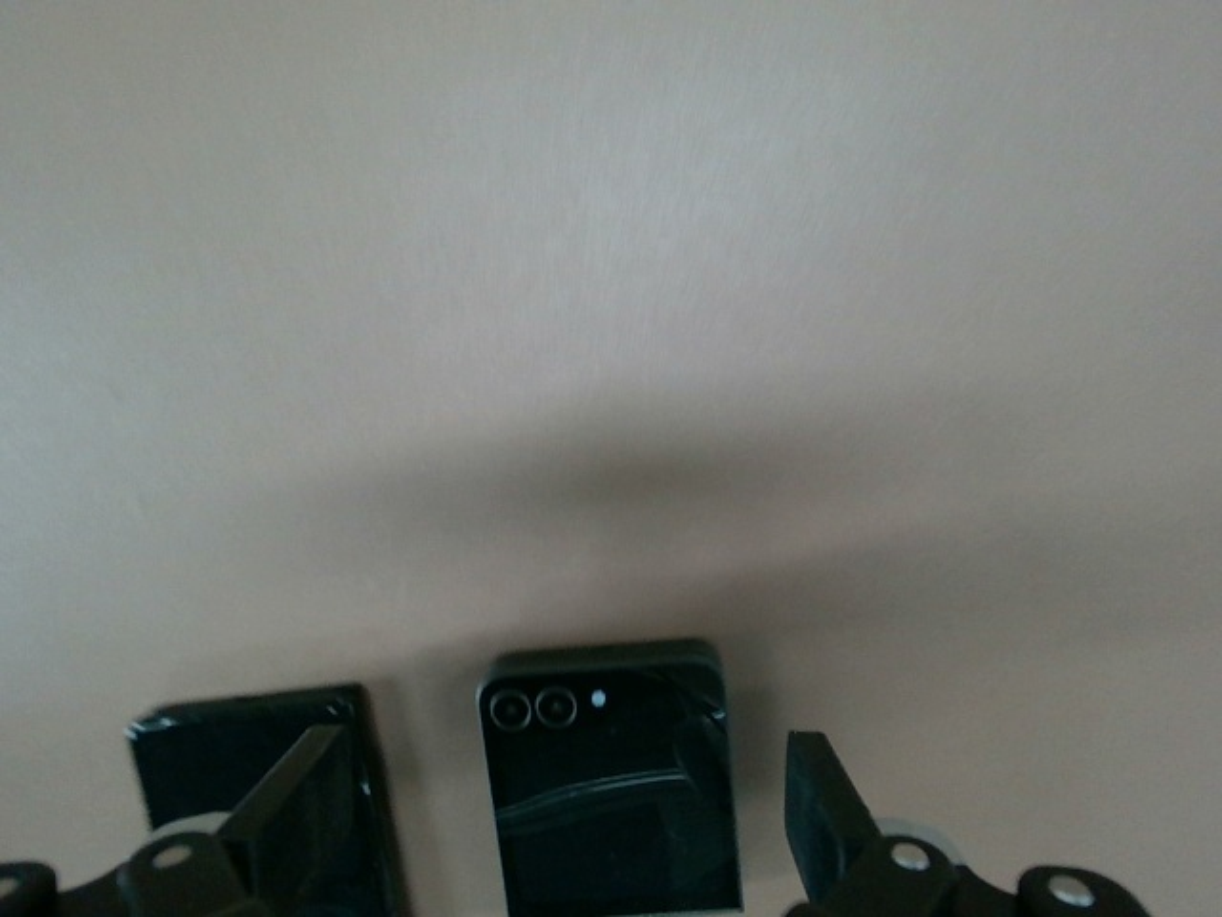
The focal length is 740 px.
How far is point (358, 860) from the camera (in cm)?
22.6
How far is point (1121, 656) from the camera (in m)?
0.22
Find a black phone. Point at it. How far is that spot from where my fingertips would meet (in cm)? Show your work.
Where the fingertips would meet: at (570, 746), depth: about 16.4 cm
Black phone: at (604, 736), depth: about 21.3 cm
Forward = object depth - fingertip depth = 21.3 - 16.4 = 4.9 cm
Right of the fingertips: about 0.7 cm
Down from the fingertips: about 1.6 cm
Total distance = sqrt(forward^2 + right^2 + down^2) = sqrt(4.9^2 + 0.7^2 + 1.6^2) = 5.2 cm
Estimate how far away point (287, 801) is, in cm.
12.2
